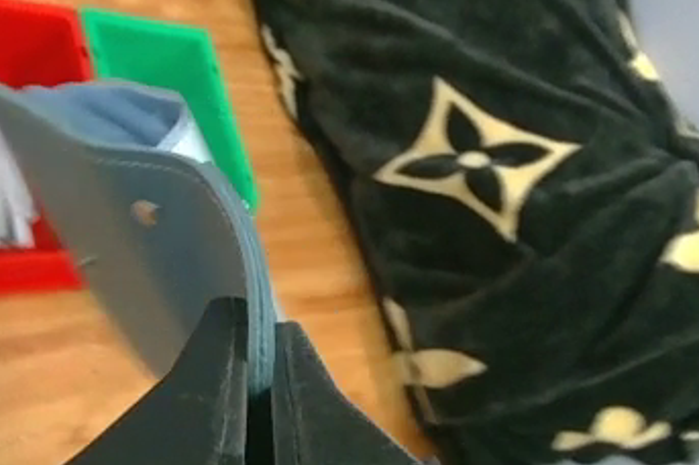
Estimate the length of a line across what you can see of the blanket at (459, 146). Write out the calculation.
Actual size ≈ 31.3 cm
Opposite edges: (342, 196), (653, 64)
Size in the image = sqrt((653 - 342)^2 + (196 - 64)^2) = 338 px
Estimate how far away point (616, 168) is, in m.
0.744
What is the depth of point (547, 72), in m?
0.760
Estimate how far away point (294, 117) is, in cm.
84.2
